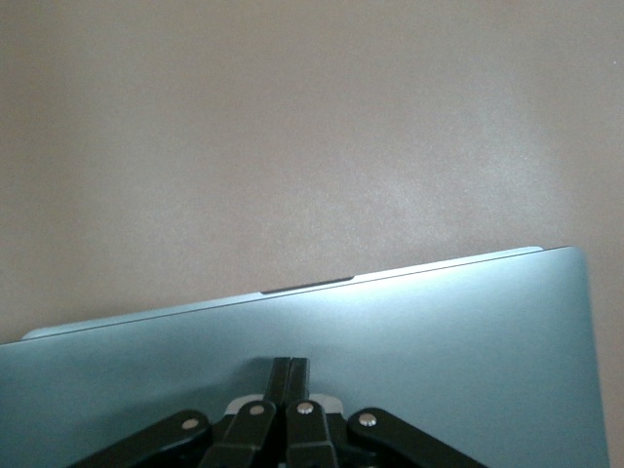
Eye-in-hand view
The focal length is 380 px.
camera range to the spot at pixel (x=460, y=432): 213 mm
nearer of the spot at pixel (x=604, y=31) and the lid at (x=390, y=331): the lid at (x=390, y=331)
the spot at pixel (x=429, y=258) z-depth: 232 mm
